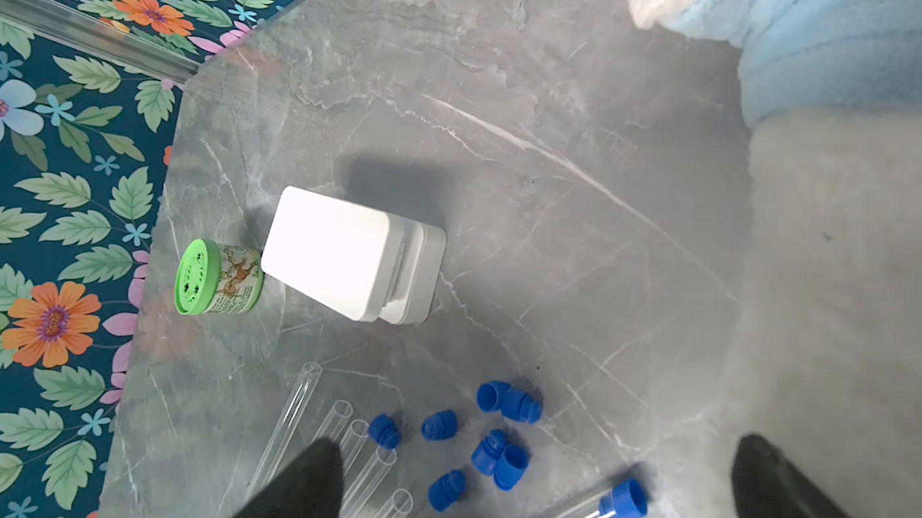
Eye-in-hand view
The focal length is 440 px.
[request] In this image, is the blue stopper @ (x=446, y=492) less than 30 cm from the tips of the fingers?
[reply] Yes.
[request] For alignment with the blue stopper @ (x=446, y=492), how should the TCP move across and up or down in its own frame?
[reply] Left by 4.9 cm; down by 17.0 cm.
